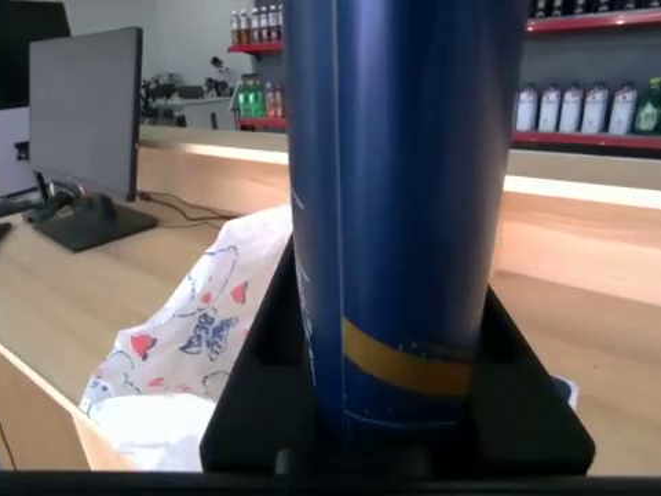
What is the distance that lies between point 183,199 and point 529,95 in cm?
160.7

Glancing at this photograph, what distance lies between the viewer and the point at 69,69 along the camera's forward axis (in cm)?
90.8

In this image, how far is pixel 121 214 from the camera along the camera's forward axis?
1.010m

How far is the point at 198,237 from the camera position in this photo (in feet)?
2.839

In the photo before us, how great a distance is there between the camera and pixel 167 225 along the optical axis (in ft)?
3.087

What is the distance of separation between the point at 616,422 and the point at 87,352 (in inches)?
22.54

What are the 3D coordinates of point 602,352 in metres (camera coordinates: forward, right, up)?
(0.498, 0.307, -0.117)

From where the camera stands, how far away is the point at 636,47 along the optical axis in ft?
5.974

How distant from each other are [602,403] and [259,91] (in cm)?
266.4

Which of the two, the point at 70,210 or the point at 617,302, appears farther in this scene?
the point at 70,210

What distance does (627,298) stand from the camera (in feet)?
1.906

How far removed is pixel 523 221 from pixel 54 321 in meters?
0.668

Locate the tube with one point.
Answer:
[397,207]

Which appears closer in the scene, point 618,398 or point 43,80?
point 618,398

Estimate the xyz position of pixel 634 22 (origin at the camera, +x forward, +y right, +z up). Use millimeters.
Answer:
(1655, 1144, 849)

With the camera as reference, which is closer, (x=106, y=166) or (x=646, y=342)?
(x=646, y=342)

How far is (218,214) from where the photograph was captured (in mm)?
981

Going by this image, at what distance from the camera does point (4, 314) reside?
62.9 centimetres
